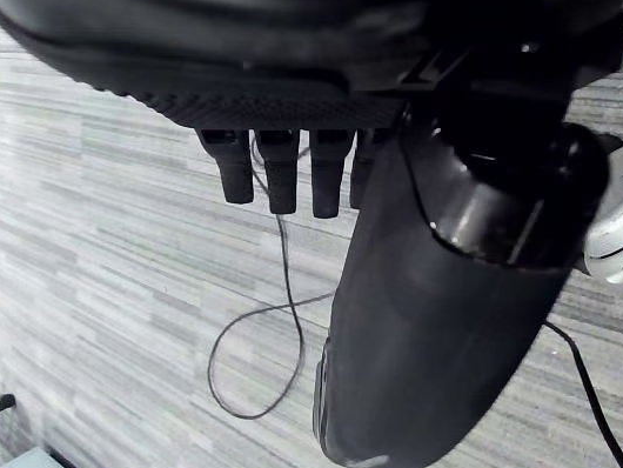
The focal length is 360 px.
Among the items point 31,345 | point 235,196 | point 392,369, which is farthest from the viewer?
point 31,345

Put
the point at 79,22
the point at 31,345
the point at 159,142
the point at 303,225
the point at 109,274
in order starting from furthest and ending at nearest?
the point at 31,345 → the point at 109,274 → the point at 159,142 → the point at 303,225 → the point at 79,22

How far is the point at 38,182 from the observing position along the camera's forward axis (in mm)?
1223

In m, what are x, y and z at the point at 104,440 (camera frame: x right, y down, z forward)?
(-0.690, 0.689, 1.228)

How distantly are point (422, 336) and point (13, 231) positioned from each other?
168.4cm

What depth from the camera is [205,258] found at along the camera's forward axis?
0.886m

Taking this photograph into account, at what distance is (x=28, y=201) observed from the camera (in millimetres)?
1268

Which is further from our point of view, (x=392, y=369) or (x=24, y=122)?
(x=24, y=122)

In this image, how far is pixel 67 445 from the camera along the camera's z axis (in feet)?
4.466

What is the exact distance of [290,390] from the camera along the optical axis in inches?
31.74

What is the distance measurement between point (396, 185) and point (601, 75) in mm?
41

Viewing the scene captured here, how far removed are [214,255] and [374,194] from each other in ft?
2.742

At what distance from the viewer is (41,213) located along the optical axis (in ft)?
4.055

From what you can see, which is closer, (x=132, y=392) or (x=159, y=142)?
(x=159, y=142)

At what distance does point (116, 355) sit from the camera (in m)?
1.126

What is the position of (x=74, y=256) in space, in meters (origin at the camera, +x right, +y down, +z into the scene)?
(-0.743, 0.074, 1.173)

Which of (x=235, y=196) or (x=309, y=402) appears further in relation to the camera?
(x=309, y=402)

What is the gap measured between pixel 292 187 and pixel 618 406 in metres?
0.621

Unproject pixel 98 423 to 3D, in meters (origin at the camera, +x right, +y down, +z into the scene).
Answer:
(-0.711, 0.636, 1.233)

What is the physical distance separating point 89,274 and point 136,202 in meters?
0.336

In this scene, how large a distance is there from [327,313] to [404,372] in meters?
0.675

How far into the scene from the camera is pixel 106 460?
124.0 centimetres

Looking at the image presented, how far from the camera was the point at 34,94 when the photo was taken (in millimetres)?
1165
